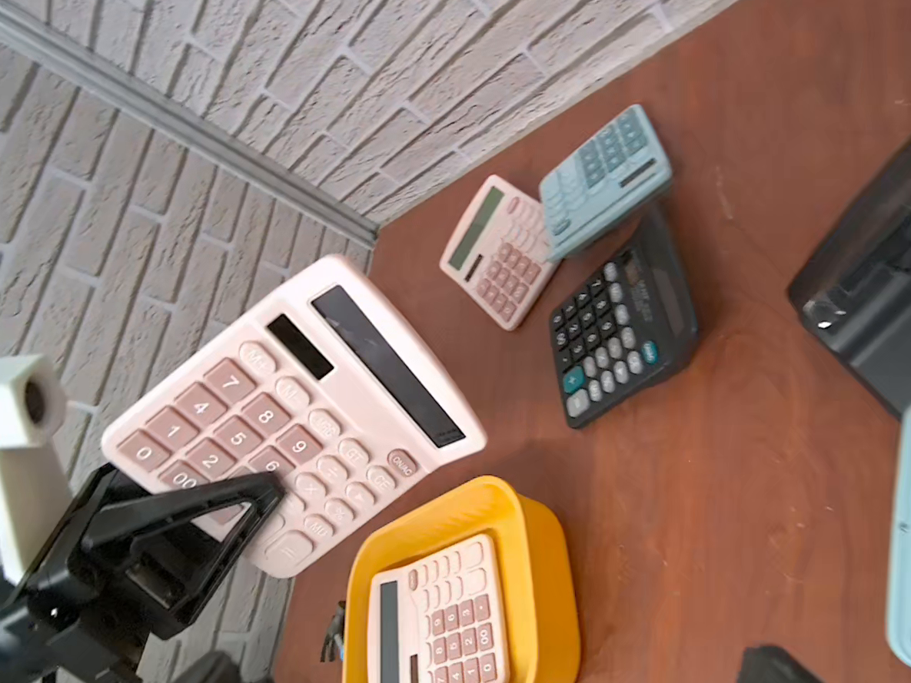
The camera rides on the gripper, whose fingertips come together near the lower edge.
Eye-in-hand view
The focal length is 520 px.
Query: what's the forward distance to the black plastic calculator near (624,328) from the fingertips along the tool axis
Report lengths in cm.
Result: Approximately 31.9 cm
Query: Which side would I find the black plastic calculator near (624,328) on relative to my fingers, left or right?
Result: Right
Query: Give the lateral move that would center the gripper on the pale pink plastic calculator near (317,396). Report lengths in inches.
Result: Left 3.8 in
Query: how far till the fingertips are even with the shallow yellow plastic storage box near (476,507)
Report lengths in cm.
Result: Approximately 29.1 cm
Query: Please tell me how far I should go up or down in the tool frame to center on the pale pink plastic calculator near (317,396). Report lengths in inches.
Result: Down 1.6 in
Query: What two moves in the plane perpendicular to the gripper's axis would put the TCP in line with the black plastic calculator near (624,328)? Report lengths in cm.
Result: Right 9.9 cm / down 5.5 cm
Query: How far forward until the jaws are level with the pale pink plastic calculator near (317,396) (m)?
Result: Approximately 0.183 m
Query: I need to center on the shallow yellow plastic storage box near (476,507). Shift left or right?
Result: Left
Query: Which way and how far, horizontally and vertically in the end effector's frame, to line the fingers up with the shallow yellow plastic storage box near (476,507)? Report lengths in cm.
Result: Left 1.9 cm / down 19.7 cm
